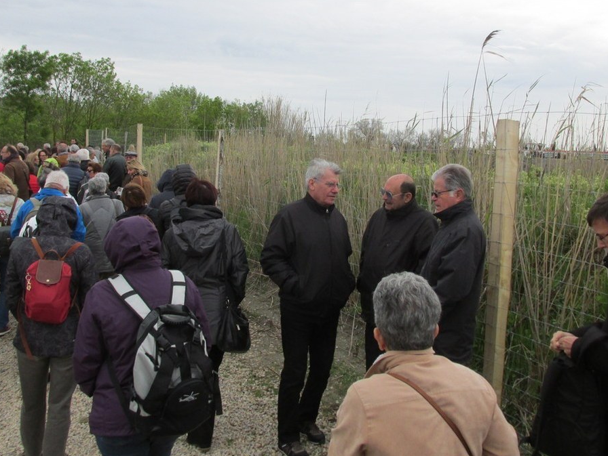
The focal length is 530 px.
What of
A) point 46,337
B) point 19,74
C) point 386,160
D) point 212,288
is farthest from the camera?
point 19,74

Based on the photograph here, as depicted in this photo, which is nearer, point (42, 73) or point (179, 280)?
point (179, 280)

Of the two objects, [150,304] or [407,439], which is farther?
[150,304]

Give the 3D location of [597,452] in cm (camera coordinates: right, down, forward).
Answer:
(119, 91, 214)

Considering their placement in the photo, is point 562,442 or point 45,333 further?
point 45,333

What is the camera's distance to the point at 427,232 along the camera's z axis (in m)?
3.42

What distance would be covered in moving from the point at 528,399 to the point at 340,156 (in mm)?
3094

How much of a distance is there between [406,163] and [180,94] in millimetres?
51364

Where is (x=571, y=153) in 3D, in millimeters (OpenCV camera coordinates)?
(1745, -487, 3407)

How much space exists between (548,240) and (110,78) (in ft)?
113

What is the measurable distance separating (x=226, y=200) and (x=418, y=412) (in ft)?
21.7

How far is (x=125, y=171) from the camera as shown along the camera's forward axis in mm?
8684

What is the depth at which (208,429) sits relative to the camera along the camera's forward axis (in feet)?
12.0

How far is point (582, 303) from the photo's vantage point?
323 cm

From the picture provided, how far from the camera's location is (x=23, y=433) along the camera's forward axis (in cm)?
342

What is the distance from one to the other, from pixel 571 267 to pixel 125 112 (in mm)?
34945

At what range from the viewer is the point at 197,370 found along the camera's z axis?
230cm

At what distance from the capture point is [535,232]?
3556mm

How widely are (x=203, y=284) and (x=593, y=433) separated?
2.47 meters

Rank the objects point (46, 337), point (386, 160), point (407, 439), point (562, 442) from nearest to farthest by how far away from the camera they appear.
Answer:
1. point (407, 439)
2. point (562, 442)
3. point (46, 337)
4. point (386, 160)

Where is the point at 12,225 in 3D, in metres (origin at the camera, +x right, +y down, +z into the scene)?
(-2.59, -0.02, 4.77)

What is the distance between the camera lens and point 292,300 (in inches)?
141

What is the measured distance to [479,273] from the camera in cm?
300
